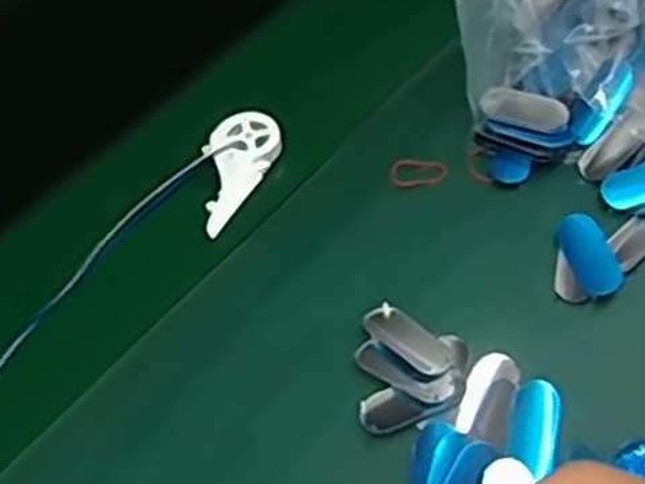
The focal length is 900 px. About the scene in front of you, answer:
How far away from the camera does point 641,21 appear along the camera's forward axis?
0.52 m

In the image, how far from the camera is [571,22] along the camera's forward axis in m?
0.56

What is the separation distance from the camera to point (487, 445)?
1.451ft

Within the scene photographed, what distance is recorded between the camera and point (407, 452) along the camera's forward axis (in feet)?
1.50

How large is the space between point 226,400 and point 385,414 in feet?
0.27

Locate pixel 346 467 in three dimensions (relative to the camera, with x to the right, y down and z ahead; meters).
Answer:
(0.013, 0.116, 0.458)

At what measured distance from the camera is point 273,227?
1.821 ft

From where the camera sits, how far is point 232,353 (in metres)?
0.50

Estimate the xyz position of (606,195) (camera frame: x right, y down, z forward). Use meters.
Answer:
(0.180, -0.029, 0.551)

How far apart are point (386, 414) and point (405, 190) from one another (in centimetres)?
16.0

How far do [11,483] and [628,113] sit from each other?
0.41m

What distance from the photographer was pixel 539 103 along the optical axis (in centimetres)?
56.9

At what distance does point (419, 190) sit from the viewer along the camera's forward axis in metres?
0.57

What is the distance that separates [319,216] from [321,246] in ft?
0.07

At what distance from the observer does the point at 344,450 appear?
18.18 inches

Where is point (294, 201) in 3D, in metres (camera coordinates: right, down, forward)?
(-0.016, -0.025, 0.566)

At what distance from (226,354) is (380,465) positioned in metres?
0.10

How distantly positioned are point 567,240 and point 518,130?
0.08m
